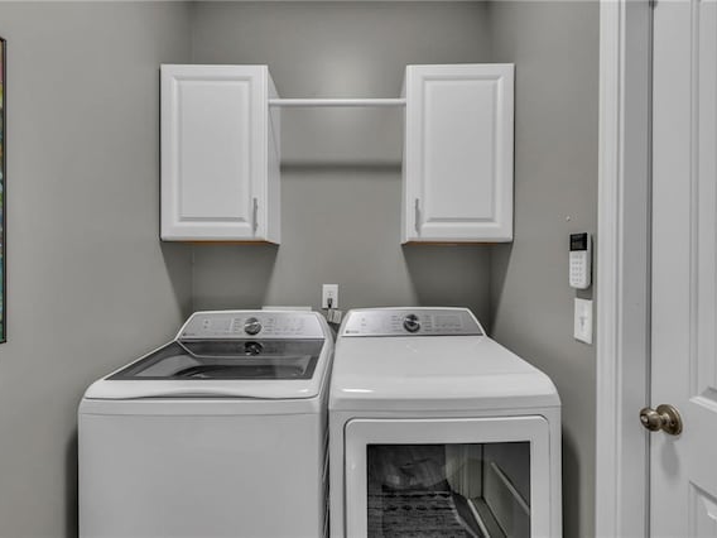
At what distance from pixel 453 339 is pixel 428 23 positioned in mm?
1609

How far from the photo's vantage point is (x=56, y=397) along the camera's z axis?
120 cm

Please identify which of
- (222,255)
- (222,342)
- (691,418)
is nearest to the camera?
(691,418)

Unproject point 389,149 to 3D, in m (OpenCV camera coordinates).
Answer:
(0.16, -0.61, 2.17)

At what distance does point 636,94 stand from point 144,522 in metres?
1.68

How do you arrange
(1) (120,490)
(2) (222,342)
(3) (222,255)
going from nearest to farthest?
(1) (120,490) < (2) (222,342) < (3) (222,255)

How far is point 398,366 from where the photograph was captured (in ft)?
4.44

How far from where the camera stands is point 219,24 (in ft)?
7.13

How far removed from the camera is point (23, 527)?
1.09m

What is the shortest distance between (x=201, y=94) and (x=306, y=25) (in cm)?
75

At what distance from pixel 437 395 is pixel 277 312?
96 centimetres

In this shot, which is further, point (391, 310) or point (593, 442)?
point (391, 310)

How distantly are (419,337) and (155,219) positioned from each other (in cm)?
124

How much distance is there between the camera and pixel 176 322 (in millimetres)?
1994

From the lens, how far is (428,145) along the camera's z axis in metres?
1.80

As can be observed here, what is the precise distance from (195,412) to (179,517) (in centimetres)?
28

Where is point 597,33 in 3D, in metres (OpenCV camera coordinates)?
(0.65, -0.63, 1.14)

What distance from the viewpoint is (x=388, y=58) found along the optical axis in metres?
2.17

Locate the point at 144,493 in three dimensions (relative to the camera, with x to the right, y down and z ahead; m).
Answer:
(-0.58, 0.60, 1.14)

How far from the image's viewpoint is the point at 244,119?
5.90 feet

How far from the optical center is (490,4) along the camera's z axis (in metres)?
2.15

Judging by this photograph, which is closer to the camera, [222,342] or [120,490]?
[120,490]
